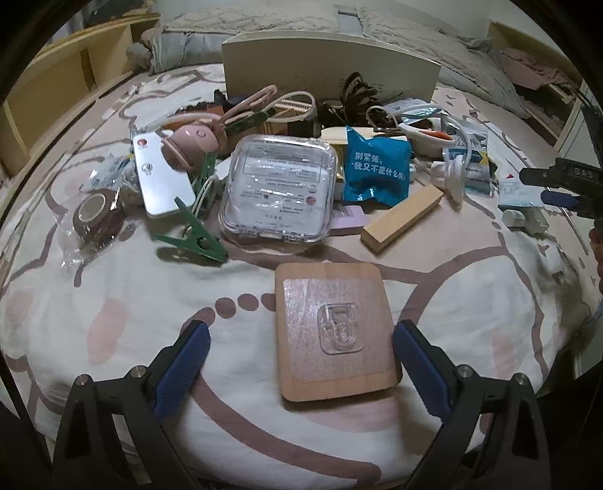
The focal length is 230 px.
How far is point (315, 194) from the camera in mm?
149

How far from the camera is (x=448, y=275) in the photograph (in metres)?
0.142

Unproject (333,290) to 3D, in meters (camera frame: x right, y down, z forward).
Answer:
(0.019, 0.017, 0.123)

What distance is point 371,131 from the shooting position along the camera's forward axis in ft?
0.623

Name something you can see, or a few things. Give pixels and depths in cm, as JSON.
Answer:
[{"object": "wooden square", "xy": [298, 339], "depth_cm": 10.7}, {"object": "white box", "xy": [328, 60], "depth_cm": 20.9}]

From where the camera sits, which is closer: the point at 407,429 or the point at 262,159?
the point at 407,429

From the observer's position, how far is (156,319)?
11.4cm

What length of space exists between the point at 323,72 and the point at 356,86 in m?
0.061

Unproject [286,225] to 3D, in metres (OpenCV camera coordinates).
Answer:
(-0.008, -0.021, 0.145)

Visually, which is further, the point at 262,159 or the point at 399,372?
the point at 262,159

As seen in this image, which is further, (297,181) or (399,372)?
(297,181)

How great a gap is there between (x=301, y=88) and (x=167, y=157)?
0.202 m

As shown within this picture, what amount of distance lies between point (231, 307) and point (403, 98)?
348 mm

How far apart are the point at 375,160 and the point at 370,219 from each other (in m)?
0.047

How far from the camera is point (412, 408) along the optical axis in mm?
96

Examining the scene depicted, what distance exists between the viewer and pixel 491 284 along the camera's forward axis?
0.448 feet

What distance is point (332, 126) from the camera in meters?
0.218

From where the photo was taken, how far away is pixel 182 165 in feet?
0.506
